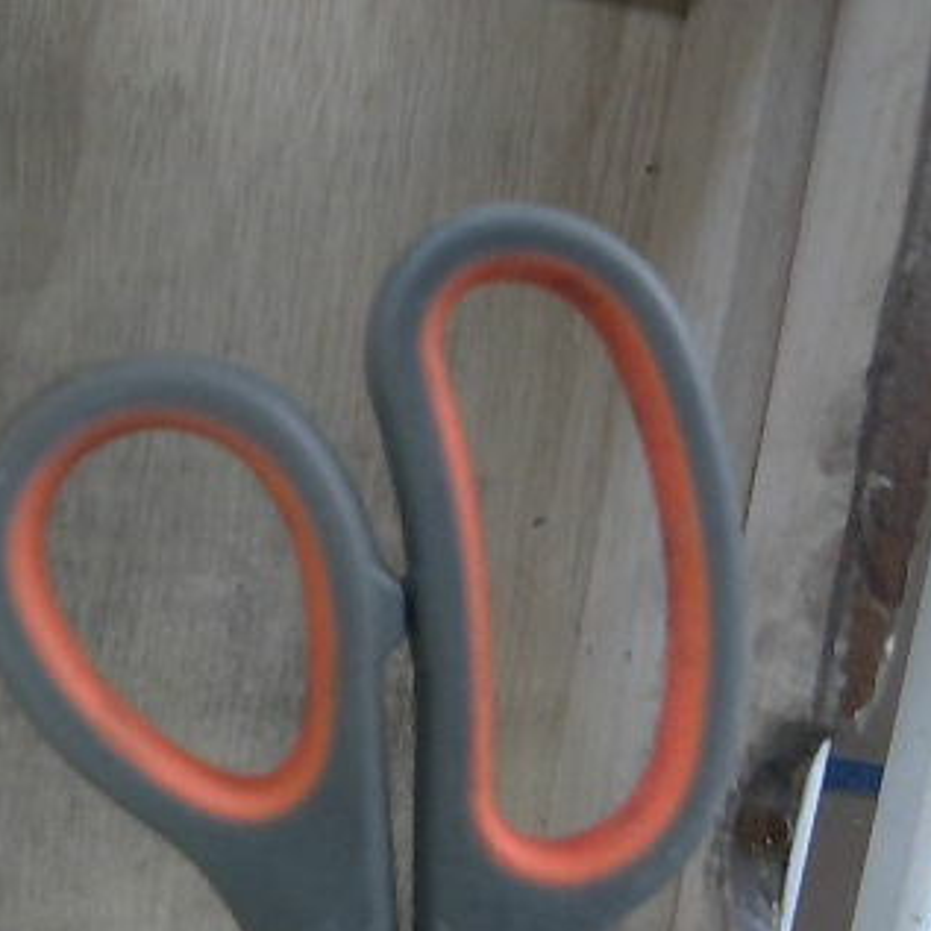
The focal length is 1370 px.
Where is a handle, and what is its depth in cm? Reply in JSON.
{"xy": [515, 906], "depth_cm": 14.3}
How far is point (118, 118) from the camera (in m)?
0.23
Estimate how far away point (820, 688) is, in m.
0.19
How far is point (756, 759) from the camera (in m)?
0.20
